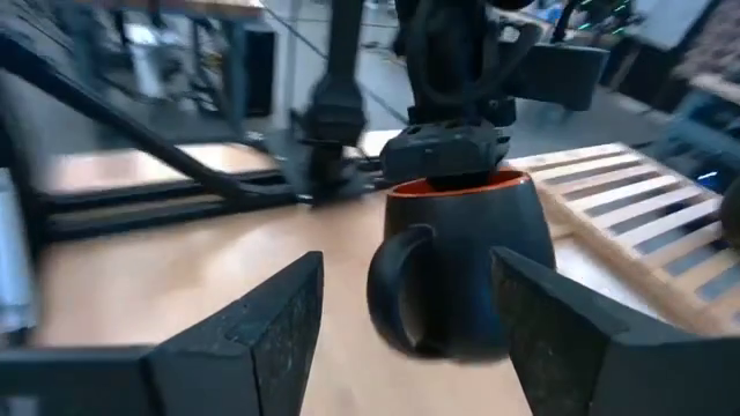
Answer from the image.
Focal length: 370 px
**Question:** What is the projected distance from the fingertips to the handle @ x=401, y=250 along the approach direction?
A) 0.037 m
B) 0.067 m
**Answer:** B

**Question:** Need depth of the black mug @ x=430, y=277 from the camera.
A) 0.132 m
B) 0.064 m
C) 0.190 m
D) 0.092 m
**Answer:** C

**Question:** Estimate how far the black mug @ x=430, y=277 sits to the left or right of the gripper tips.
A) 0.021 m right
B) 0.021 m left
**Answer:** A

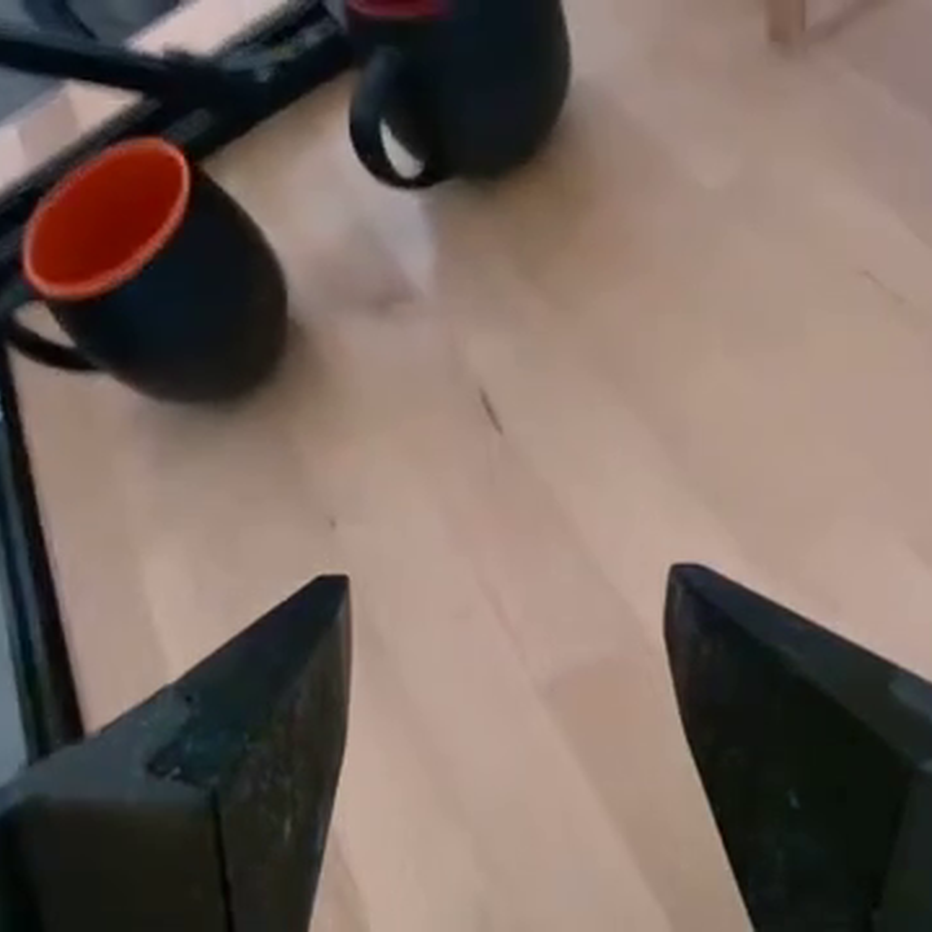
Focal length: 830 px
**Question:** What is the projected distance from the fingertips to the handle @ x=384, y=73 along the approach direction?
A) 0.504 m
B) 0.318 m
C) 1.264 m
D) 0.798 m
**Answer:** B

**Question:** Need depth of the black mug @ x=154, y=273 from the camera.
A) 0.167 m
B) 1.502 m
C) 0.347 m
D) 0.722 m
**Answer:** C

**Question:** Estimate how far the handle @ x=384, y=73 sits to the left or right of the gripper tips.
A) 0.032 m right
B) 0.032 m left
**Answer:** B

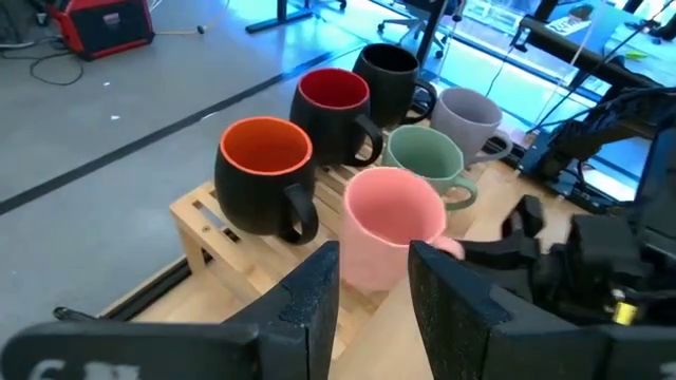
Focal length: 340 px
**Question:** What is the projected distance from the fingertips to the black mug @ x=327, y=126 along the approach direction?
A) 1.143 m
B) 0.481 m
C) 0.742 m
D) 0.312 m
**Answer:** D

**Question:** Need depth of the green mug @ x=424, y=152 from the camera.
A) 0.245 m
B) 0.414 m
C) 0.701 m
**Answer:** B

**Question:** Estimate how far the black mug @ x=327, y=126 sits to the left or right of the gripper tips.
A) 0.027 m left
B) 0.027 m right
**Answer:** A

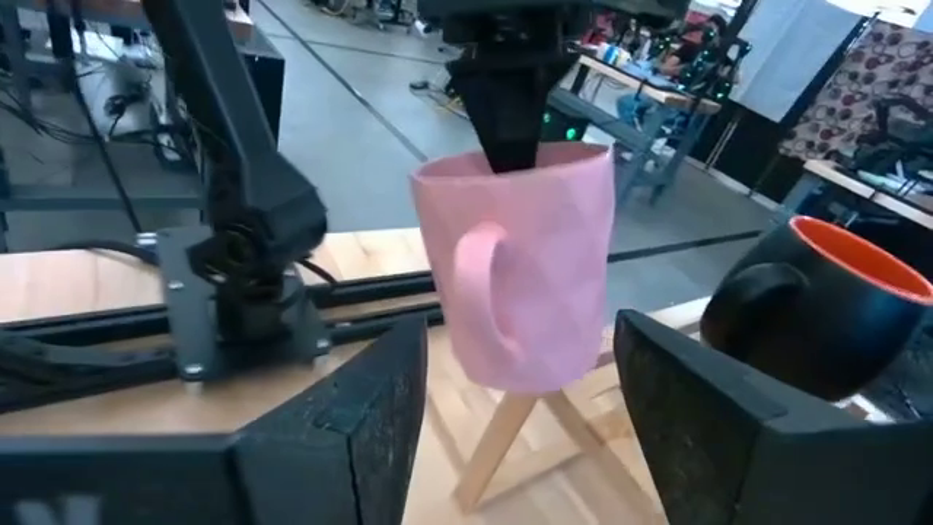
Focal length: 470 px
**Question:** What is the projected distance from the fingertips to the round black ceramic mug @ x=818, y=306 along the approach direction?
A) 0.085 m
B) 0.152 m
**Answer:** B

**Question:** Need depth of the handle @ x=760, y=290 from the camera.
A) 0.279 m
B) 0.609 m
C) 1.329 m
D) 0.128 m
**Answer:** A

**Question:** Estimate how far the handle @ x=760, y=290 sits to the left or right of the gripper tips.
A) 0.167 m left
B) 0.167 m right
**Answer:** B

